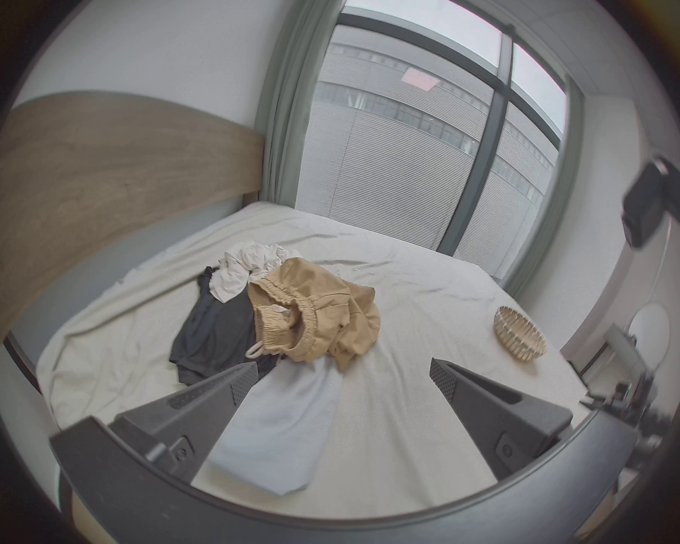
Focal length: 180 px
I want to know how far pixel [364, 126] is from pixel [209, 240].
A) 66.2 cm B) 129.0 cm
B) 129.0 cm
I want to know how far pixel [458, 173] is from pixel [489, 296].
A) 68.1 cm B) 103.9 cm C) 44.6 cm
B) 103.9 cm
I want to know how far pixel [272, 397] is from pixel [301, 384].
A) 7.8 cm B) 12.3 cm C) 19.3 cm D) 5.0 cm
D) 5.0 cm
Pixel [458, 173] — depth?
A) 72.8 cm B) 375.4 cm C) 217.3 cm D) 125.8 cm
D) 125.8 cm
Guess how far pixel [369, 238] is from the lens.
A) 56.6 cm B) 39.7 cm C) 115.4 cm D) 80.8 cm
C) 115.4 cm
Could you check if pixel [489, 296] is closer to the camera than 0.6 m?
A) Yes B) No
B) No
